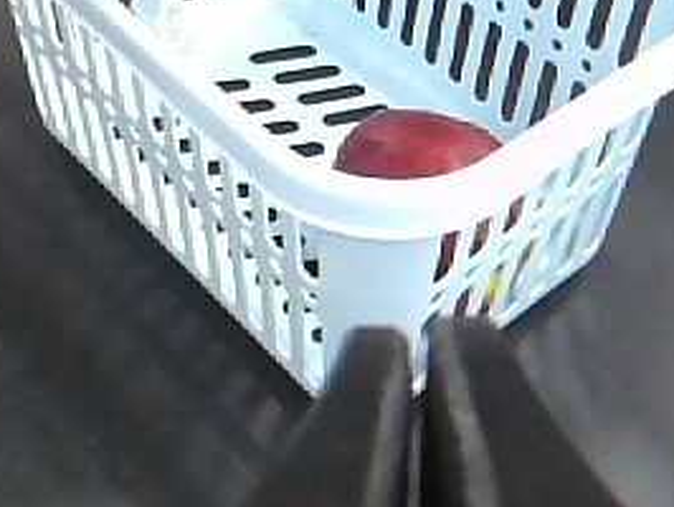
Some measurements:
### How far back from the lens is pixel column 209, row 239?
Around 457 mm.

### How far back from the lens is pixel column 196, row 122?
Around 374 mm.

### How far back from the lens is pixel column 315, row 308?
Around 428 mm.

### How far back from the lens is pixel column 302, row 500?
Around 86 mm.

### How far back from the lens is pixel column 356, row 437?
Around 94 mm.

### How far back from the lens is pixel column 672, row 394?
Around 483 mm.

